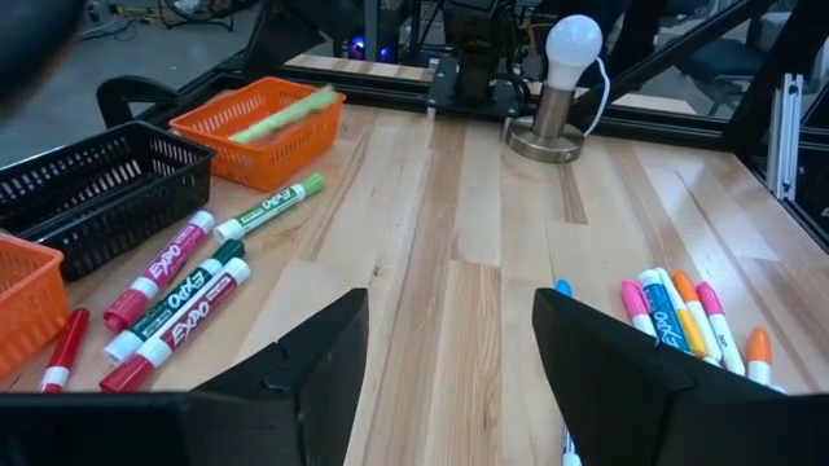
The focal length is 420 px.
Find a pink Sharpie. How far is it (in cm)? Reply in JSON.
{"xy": [127, 308], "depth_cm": 28.1}
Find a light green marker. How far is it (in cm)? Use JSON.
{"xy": [246, 221], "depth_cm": 35.9}
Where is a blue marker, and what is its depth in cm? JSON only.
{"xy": [663, 315], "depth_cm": 30.9}
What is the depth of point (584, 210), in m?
0.434
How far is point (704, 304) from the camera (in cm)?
33.0
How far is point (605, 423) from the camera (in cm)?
7.5
